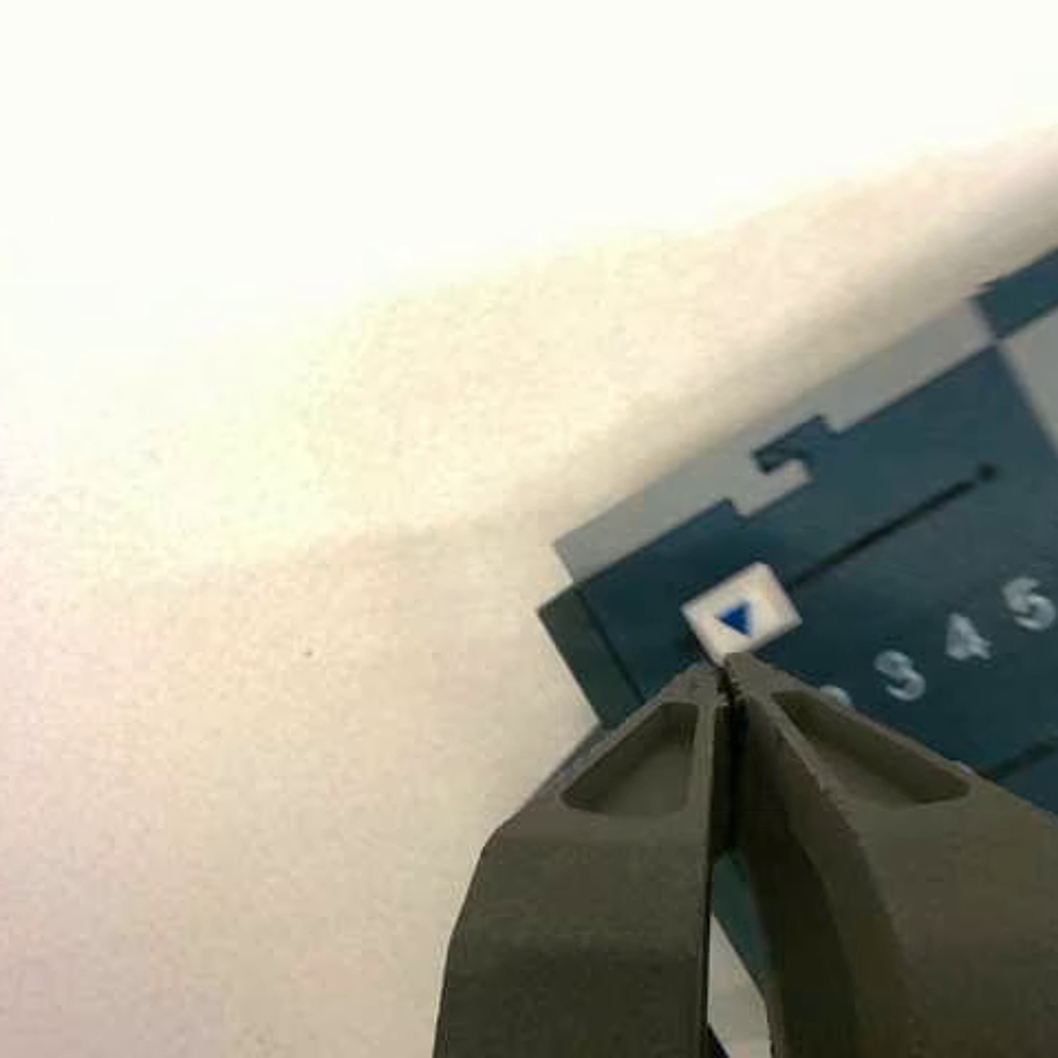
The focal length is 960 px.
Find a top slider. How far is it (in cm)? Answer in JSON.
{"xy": [715, 624], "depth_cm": 19.5}
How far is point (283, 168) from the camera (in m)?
0.283
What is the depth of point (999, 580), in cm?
19.6
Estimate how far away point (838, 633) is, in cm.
19.8
